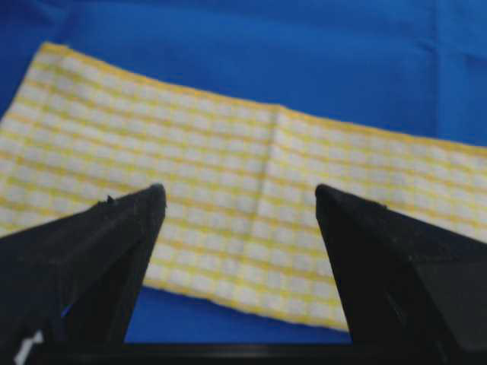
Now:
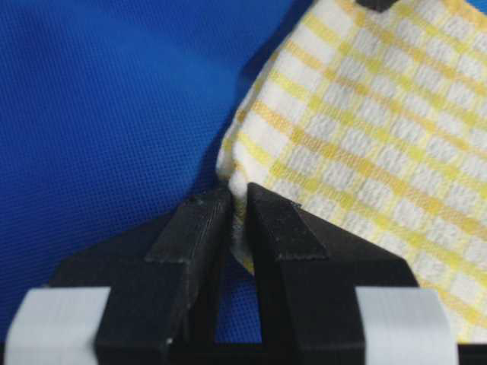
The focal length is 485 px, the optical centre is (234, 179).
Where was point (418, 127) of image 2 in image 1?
[89, 143]
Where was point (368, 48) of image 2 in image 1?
[57, 106]
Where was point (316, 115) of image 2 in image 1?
[29, 148]
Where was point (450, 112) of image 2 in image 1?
[105, 129]
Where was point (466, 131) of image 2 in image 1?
[115, 137]
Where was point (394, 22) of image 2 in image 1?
[73, 87]
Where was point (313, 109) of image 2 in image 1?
[27, 145]
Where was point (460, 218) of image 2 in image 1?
[115, 184]
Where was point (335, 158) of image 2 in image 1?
[40, 171]
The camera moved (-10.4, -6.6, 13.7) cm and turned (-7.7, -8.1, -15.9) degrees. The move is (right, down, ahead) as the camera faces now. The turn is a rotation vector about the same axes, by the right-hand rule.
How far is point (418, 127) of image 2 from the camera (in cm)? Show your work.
In image 1: (89, 143)
Lens distortion: small
Corrected for the turn = (89, 143) rotated by (7.7, 8.1, 15.9) degrees = (182, 50)
Shift in x = 182 - 418 = -236 px
Pixels from centre = 182 - 234 = -52 px
Depth = (focal length × move right - pixels from centre × move ahead) / shift = (485 × (-10.4) - (-52) × 13.7) / (-236) = (-5044 - (-712.4)) / (-236) = -4331.6 / (-236) = 18.4 cm
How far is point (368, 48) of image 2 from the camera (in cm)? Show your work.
In image 1: (57, 106)
Lens distortion: small
Corrected for the turn = (57, 106) rotated by (7.7, 8.1, 15.9) degrees = (161, 5)
Shift in x = 161 - 368 = -207 px
Pixels from centre = 161 - 234 = -73 px
Depth = (focal length × move right - pixels from centre × move ahead) / shift = (485 × (-10.4) - (-73) × 13.7) / (-207) = (-5044 - (-1000.1)) / (-207) = -4043.9 / (-207) = 19.5 cm
